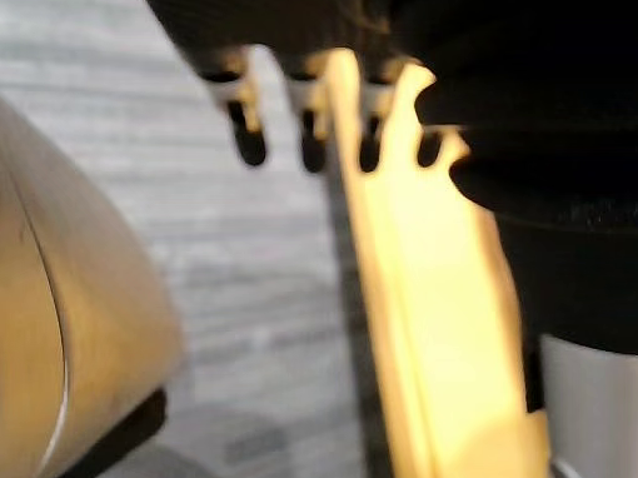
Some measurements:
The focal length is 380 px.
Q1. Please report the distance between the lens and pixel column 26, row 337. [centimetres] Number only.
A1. 9

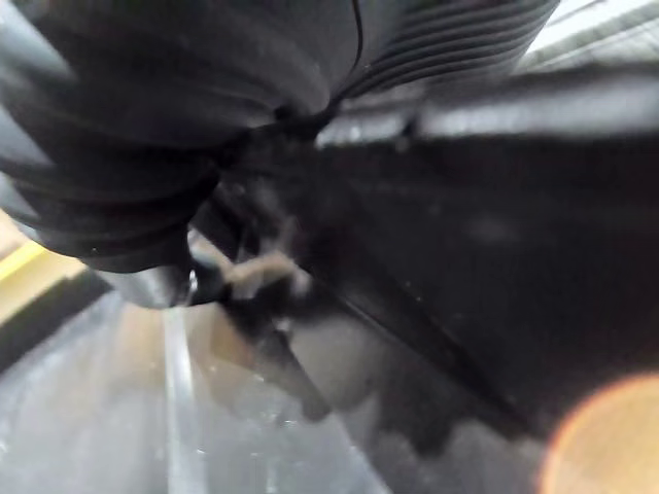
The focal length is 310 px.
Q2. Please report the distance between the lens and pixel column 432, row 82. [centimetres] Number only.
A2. 9

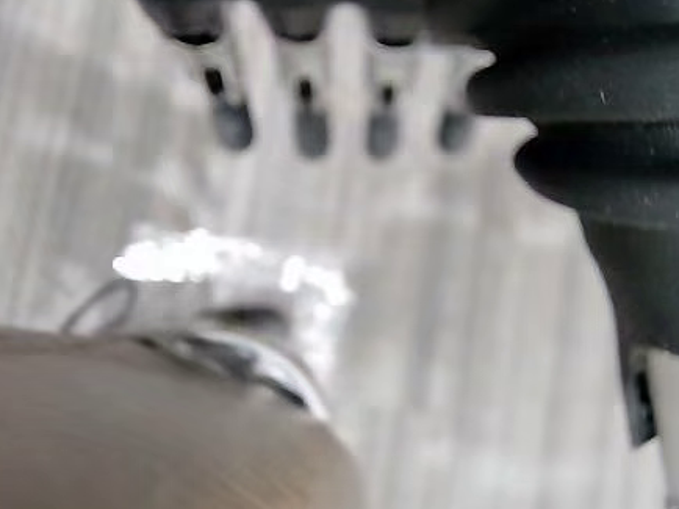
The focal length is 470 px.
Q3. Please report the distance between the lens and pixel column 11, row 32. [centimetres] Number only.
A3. 53

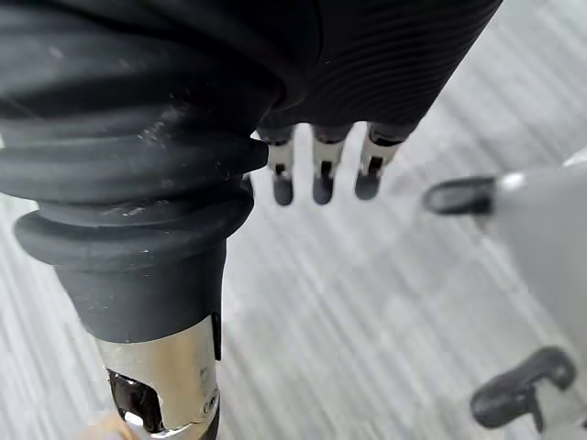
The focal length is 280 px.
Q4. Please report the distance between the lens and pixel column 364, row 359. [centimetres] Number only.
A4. 58

